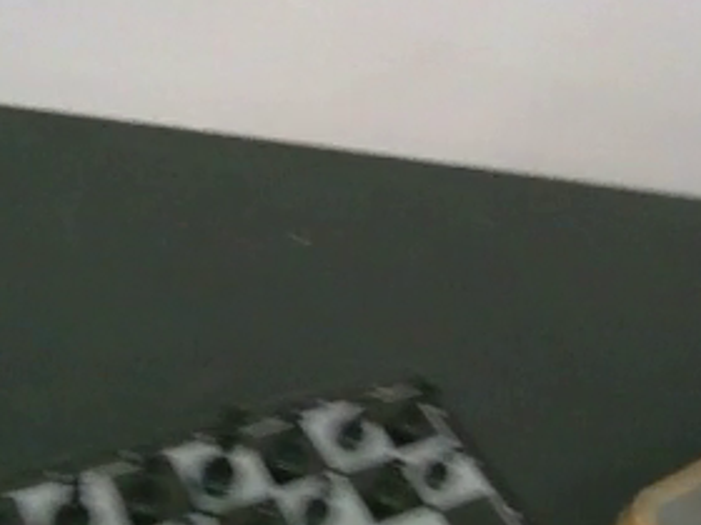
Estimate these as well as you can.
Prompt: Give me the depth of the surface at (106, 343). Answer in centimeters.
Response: About 45.8 cm.

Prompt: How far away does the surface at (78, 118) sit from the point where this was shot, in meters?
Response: The camera is 0.593 m from the surface at (78, 118).

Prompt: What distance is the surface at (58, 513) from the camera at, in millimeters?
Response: Roughly 360 mm.

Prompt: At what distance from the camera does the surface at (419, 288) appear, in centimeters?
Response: The surface at (419, 288) sits about 55.8 cm away.

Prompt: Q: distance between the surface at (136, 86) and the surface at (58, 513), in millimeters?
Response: The distance is about 327 mm.

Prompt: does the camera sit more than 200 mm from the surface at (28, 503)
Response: yep

